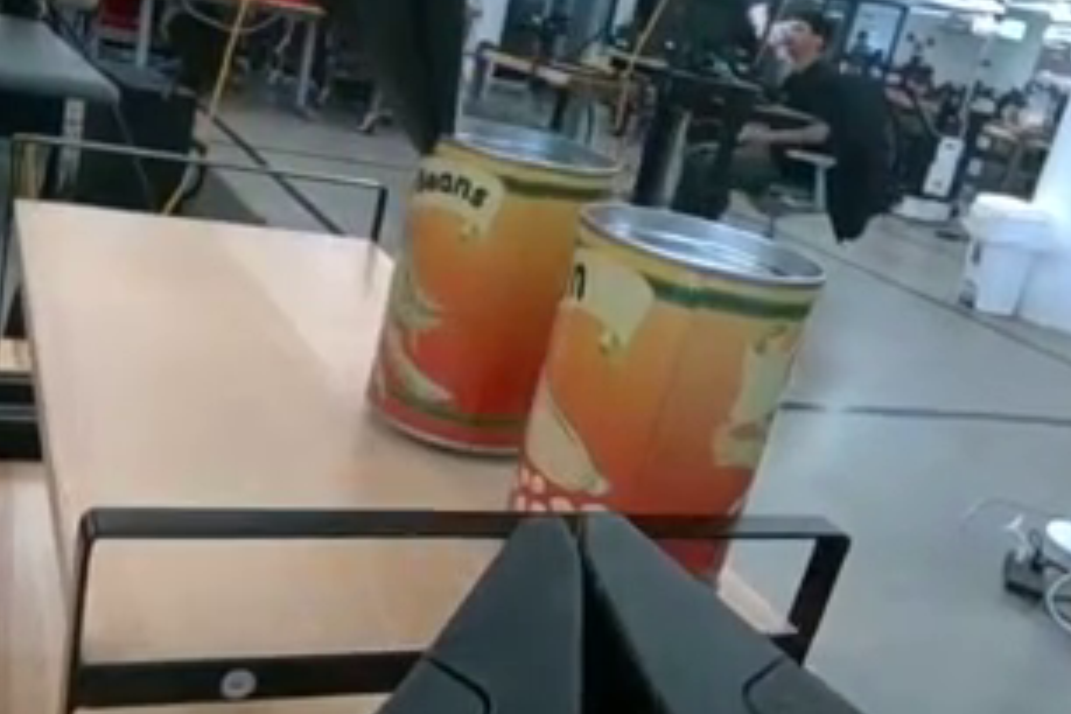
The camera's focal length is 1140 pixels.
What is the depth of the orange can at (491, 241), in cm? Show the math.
Real size ≈ 11.2 cm
Edge pixels: (420, 438), (533, 129)
Apparent size = √((533 - 420)² + (438 - 129)²) = 329 px
Depth = focal length · real size / apparent size = 1140 · 11.2 / 329 = 38.8 cm
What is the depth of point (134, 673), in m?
0.247
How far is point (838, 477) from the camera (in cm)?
342.7
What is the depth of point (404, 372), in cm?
39.4
